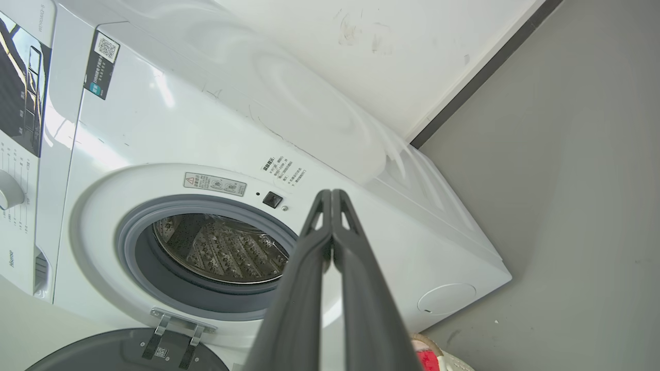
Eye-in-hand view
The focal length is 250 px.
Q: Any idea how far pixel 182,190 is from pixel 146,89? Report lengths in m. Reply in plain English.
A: The distance is about 0.143m.
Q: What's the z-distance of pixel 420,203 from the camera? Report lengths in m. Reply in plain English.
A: About 0.448m.
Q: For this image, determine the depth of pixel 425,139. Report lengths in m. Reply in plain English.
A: Roughly 0.955m from the viewpoint.
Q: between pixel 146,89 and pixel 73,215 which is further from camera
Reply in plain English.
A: Farther: pixel 73,215
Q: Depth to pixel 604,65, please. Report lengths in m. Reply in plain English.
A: About 0.523m.
